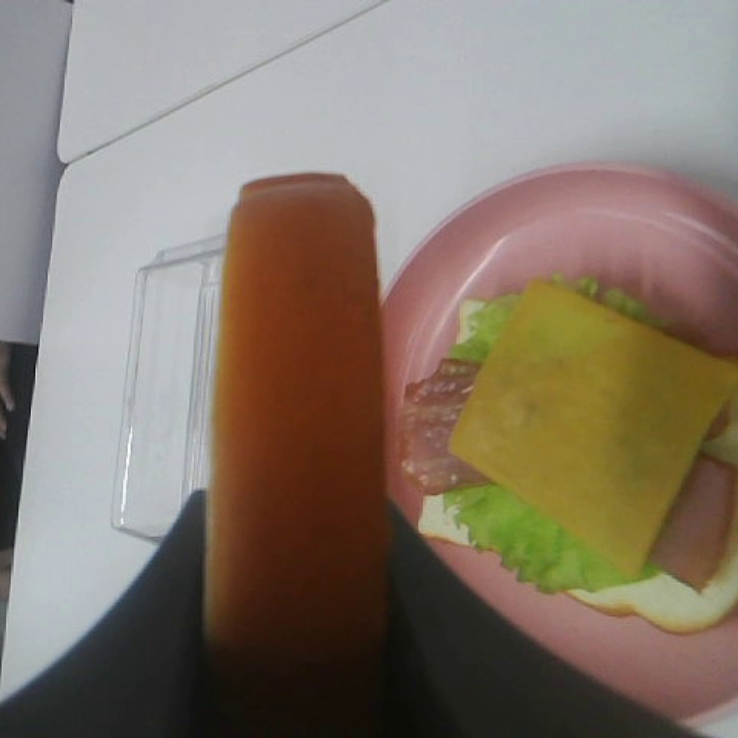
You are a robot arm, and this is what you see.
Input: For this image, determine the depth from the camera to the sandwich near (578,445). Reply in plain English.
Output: It's roughly 28.0 cm from the lens.
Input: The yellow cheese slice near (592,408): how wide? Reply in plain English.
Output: I'd estimate 8.7 cm.
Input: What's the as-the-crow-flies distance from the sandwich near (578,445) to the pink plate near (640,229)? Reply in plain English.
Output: Straight line: 8.8 cm.
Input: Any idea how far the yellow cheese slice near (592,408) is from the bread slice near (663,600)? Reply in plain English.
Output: Roughly 6.7 cm in a straight line.
